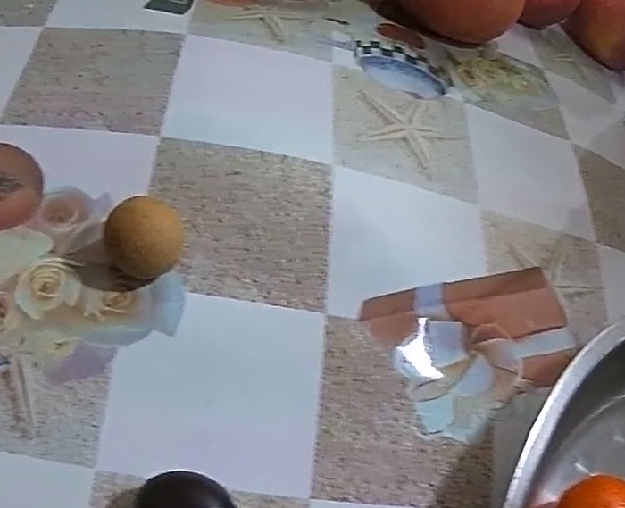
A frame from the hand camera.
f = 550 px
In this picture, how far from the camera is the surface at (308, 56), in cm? Roughly 24.3cm
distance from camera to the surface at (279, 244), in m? Roughly 0.193m
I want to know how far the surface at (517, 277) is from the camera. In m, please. Roughly 0.217m
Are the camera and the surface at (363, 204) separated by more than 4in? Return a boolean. True
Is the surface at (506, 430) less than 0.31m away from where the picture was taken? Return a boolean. True
